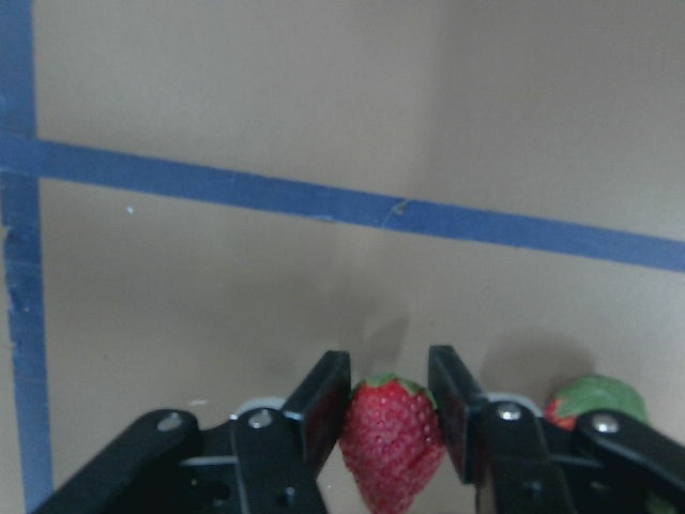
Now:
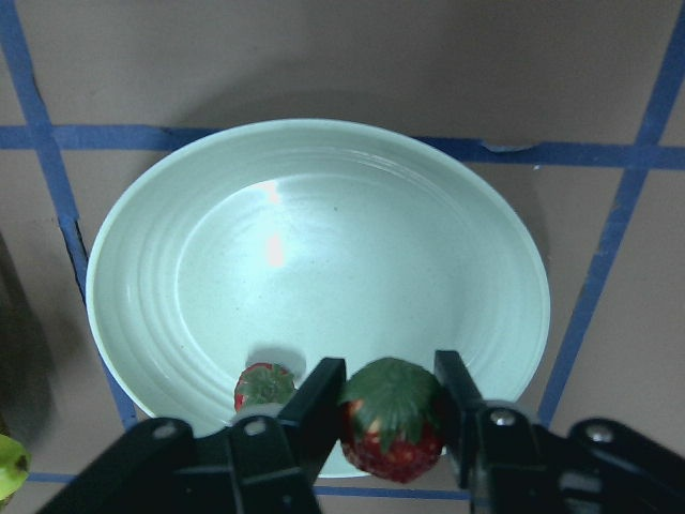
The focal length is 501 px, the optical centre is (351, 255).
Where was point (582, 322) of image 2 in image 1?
[35, 419]
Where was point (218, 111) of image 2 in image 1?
out of view
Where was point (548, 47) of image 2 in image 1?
out of view
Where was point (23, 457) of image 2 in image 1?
out of view
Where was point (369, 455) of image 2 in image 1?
moved
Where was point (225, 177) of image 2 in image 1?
out of view
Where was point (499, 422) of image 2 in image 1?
on the gripper
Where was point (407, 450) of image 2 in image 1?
moved
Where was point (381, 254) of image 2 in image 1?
out of view
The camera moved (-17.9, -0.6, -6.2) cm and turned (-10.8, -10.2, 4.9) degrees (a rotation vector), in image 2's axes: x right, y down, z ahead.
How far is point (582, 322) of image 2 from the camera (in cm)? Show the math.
In image 1: (35, 419)
Lens distortion: small
Without the rotation = (35, 419) rotated by (10.8, 10.2, -4.9) degrees = (168, 329)
Shift in x = 168 - 582 = -414 px
Pixels from centre = 168 - 351 = -183 px
Depth = (focal length × move right - pixels from centre × move ahead) / shift = (501 × (-17.9) - (-183) × (-6.2)) / (-414) = (-8967.9 - 1134.6) / (-414) = -10102.5 / (-414) = 24.4 cm
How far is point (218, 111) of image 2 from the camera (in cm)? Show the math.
In image 1: out of view, so can't triangulate
Depth by eye ≈ 18.9 cm
